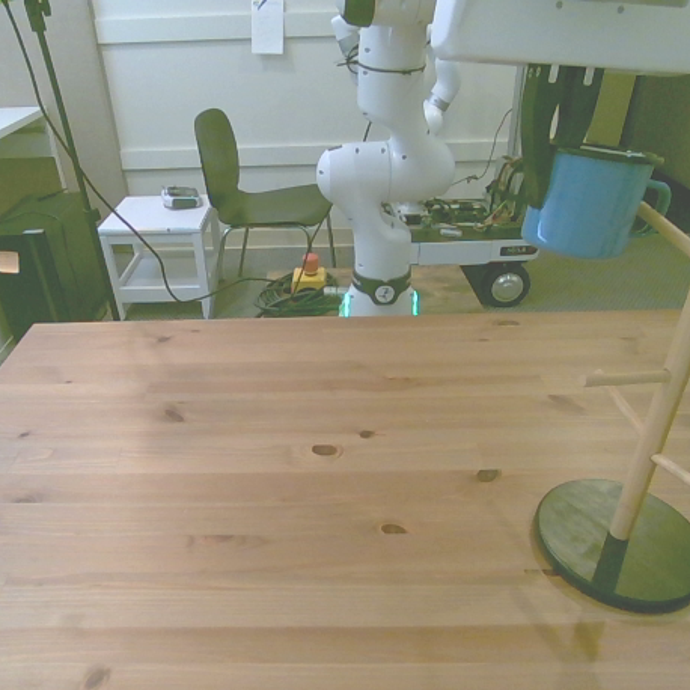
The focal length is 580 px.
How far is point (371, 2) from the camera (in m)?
0.78
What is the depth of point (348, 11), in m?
0.80
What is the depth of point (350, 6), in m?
0.80
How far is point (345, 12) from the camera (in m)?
0.81
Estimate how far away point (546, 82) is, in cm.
42.3
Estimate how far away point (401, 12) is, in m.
0.80
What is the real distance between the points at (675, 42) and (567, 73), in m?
0.08
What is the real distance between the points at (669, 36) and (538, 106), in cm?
9.7
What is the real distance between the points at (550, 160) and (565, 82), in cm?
5.4
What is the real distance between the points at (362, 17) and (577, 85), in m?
0.48
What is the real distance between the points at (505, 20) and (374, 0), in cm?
46.1
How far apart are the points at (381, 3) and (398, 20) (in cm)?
4.2
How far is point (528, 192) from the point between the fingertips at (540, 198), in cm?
1.1
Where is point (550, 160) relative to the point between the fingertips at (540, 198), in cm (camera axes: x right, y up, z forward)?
-0.1, 2.3, -2.2
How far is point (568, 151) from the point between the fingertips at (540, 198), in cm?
3.9
